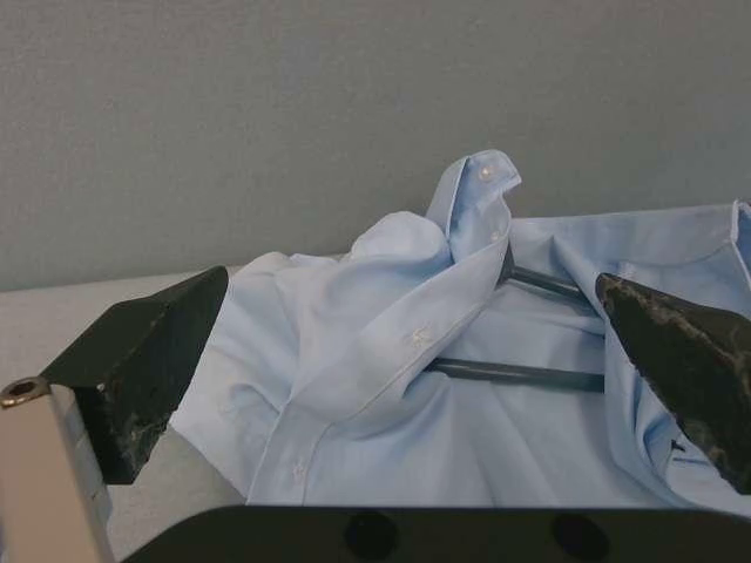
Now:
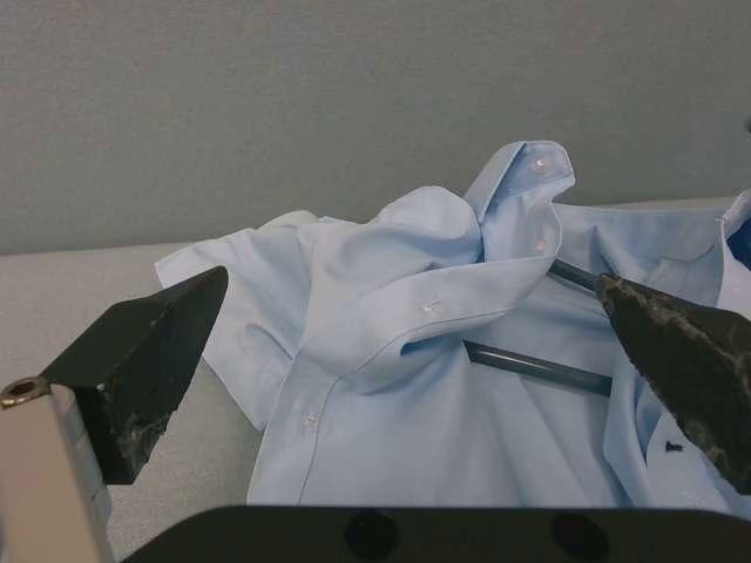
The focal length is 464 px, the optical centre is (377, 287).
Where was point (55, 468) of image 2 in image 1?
on the gripper
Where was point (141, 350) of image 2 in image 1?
on the gripper
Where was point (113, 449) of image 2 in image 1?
on the gripper
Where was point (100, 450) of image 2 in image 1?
on the gripper
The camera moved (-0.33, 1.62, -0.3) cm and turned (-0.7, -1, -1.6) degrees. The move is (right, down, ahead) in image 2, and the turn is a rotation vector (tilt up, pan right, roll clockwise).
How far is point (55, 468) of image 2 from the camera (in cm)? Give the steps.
Match in image 1: it moves with the camera, so can't triangulate
Depth ≈ 6.1 cm
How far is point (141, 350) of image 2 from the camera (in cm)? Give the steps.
Match in image 1: it moves with the camera, so can't triangulate
Depth ≈ 8.2 cm
